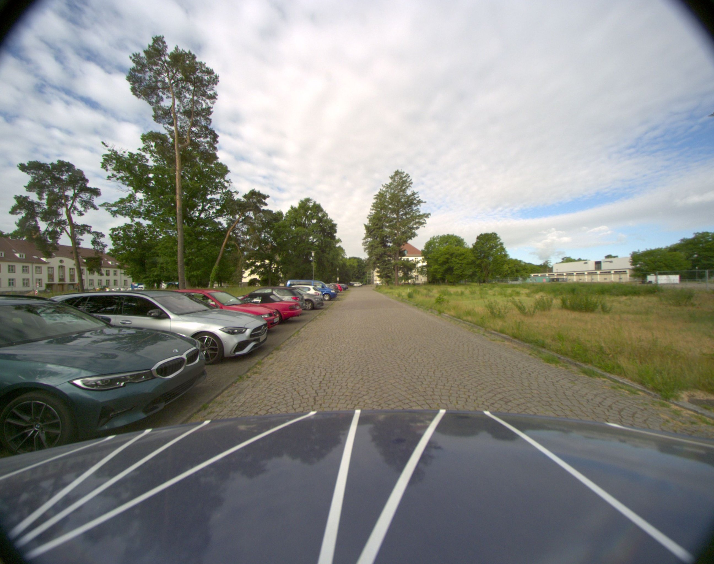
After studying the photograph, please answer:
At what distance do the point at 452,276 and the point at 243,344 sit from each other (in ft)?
223

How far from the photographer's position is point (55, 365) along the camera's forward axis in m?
2.60

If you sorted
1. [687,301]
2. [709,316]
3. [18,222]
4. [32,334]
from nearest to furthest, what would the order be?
1. [32,334]
2. [709,316]
3. [687,301]
4. [18,222]

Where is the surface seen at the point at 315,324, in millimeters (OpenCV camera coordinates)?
(-1851, 1707, 10894)

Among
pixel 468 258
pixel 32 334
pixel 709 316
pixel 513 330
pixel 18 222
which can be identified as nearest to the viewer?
pixel 32 334

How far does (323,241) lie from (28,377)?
69.7 metres

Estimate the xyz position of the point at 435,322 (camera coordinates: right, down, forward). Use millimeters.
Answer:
(3213, 1575, 10432)

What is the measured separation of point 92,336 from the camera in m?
3.65

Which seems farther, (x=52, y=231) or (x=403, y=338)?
(x=52, y=231)

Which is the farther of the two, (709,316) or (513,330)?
(709,316)

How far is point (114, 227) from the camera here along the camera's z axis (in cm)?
5785

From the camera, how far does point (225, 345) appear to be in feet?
15.9

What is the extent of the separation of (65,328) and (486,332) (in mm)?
9340

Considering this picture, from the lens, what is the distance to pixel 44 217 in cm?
3830

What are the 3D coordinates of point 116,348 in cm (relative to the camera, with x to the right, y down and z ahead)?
(-307, 81, 318)

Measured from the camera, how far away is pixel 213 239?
45.6 metres

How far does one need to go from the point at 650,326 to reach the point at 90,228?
212 feet

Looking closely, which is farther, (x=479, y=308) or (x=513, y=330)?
(x=479, y=308)

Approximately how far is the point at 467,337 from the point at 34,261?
118981mm

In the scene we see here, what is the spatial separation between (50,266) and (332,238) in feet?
290

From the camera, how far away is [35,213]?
36.5 meters

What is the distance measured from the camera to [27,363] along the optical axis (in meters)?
2.59

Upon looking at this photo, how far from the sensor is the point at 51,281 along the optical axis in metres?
78.2
